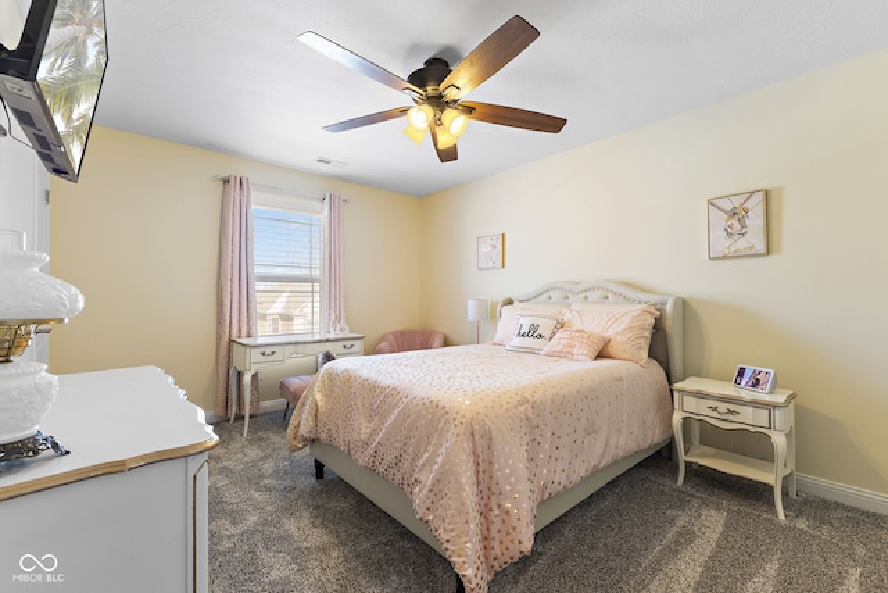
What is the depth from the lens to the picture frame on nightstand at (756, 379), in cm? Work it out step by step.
Opposite edges: (733, 377), (775, 385)
Physical size parallel to the image plane: about 25.6 cm
Size in the image = sqrt((775 - 733)^2 + (385 - 377)^2) = 43 px
Focal length: about 380 px
Depth = focal length * physical size / size in the image = 380 * 25.6 / 43 = 226.2 cm
